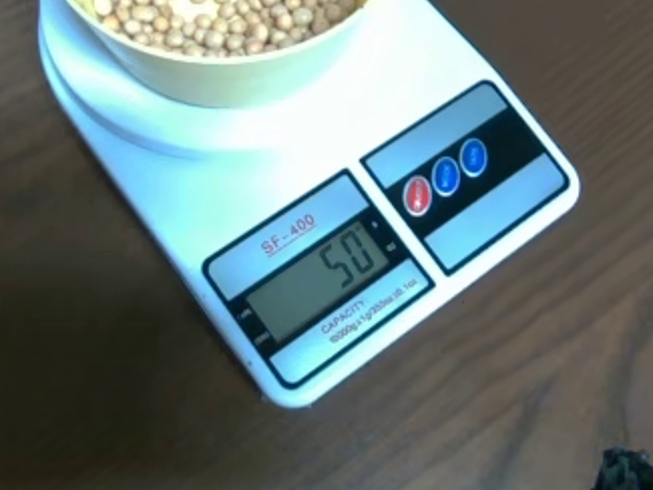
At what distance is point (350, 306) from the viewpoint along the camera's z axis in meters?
0.235

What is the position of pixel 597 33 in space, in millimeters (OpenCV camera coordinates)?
(126, -99, 315)

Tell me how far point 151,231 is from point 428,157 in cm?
11.0

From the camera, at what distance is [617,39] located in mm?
315

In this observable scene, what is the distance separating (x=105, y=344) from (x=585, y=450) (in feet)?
0.593

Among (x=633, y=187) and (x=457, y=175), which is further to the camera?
(x=633, y=187)

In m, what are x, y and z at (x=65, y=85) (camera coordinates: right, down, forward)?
(-0.102, -0.062, 0.250)

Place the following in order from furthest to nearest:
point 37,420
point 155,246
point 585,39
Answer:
point 585,39
point 155,246
point 37,420

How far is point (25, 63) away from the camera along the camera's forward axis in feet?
0.916

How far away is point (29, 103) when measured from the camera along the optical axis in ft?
0.891

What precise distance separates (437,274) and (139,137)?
121mm

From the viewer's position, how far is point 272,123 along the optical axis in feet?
0.793

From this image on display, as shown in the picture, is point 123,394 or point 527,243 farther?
point 527,243

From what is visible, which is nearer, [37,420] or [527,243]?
[37,420]

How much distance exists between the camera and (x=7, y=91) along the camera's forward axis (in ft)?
0.896

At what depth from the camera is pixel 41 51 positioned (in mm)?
256

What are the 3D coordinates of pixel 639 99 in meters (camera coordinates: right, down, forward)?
(0.140, -0.065, 0.303)

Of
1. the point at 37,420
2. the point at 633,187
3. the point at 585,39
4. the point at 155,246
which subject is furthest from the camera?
the point at 585,39

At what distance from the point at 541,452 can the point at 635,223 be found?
0.106 meters

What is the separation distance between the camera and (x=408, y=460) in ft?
0.763

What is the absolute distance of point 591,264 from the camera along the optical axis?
269 mm

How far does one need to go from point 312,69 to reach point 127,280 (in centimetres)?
10.5

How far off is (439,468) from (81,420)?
0.129 metres
